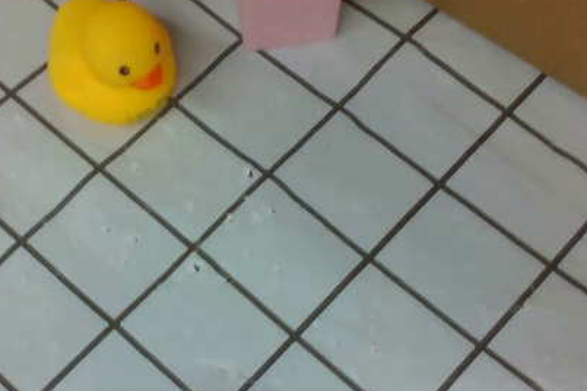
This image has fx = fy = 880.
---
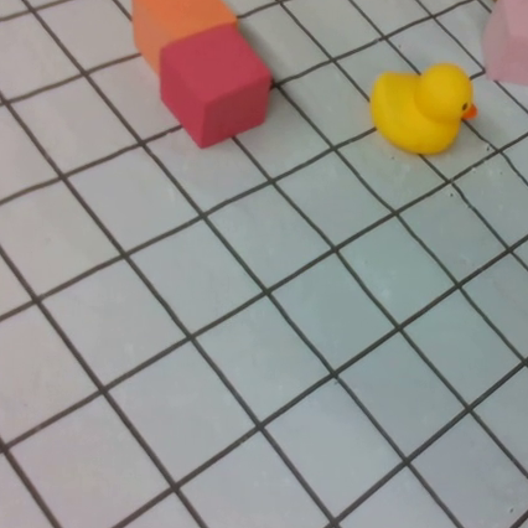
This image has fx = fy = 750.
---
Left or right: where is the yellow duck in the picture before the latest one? left
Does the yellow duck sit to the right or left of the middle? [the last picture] right
